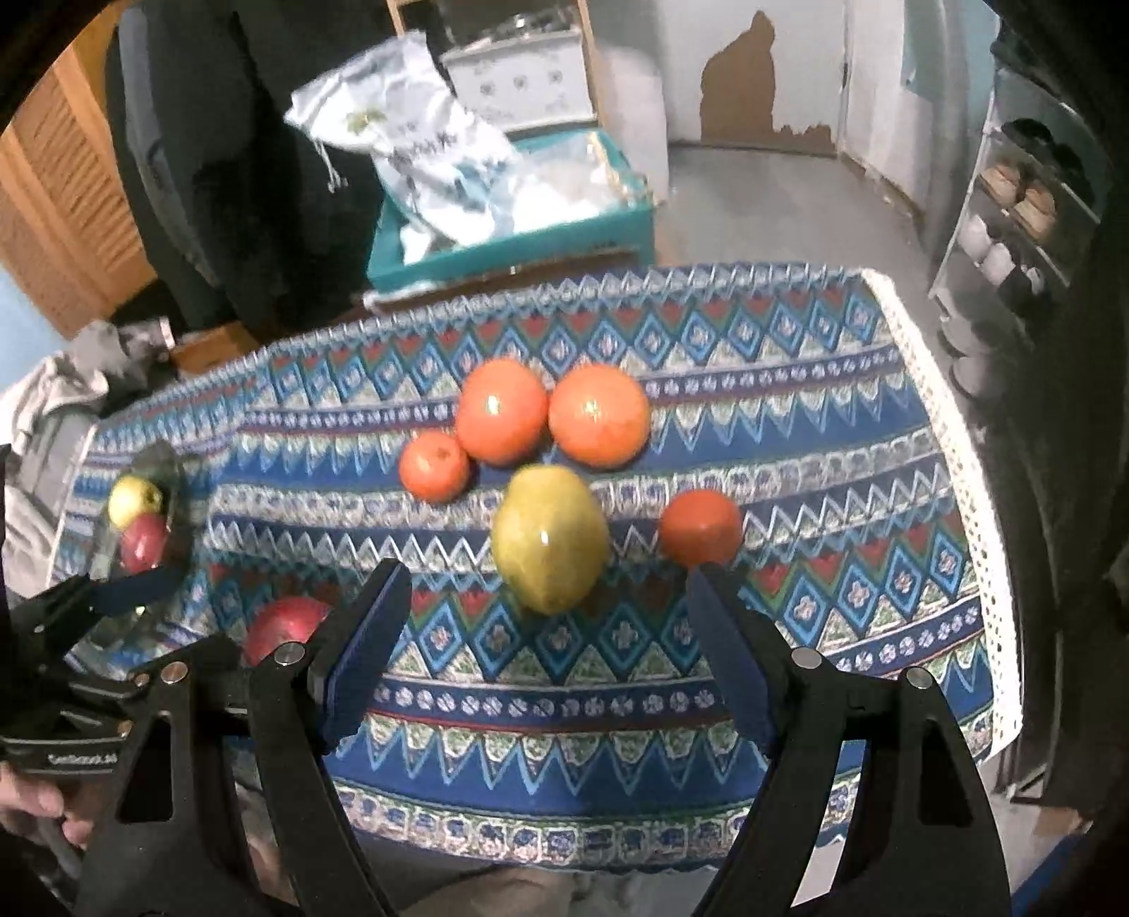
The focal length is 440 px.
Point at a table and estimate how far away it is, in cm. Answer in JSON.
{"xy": [811, 635], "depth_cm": 20.0}
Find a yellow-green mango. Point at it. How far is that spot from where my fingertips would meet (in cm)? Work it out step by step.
Where the fingertips would meet: at (549, 576), depth ≈ 12.9 cm
Yellow-green mango: at (551, 539), depth ≈ 21.1 cm
Forward = object depth - fingertip depth = 21.1 - 12.9 = 8.2 cm
Right of the fingertips ≈ 0.2 cm
Down from the fingertips ≈ 0.4 cm
Distance = √(forward² + right² + down²) = √(8.2² + 0.2² + 0.4²) = 8.2 cm
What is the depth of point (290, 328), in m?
0.870
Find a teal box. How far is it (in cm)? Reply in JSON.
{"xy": [510, 245], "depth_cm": 45.1}
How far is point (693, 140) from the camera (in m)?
1.204
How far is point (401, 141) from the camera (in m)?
0.425
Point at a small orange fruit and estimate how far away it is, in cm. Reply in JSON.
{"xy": [700, 527], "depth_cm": 21.4}
